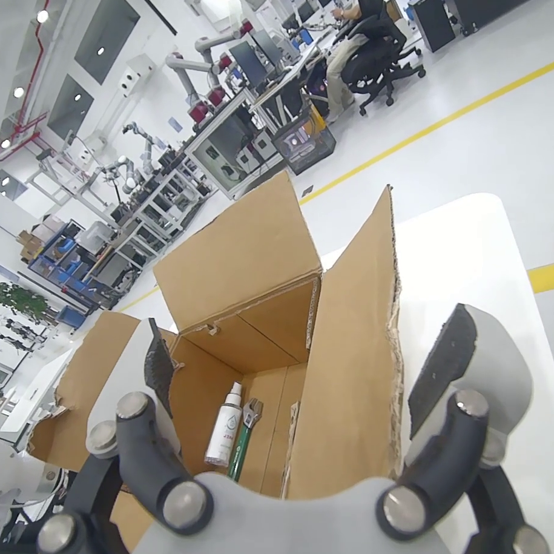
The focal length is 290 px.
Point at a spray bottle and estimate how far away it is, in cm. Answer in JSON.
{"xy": [224, 424], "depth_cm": 46.1}
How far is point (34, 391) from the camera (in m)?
1.845
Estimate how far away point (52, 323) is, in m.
4.860
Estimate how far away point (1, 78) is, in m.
4.271
